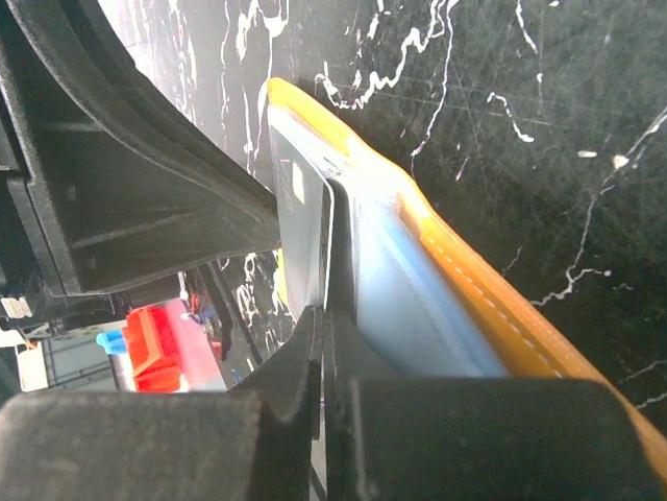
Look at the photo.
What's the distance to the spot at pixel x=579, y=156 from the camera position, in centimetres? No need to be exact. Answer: 7
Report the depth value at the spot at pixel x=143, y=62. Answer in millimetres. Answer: 397
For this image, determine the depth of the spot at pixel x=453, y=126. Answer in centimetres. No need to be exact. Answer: 10
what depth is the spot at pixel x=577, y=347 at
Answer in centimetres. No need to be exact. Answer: 8
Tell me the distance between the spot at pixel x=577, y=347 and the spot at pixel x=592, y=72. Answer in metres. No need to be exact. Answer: 0.05
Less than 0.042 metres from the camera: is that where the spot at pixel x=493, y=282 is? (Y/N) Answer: N
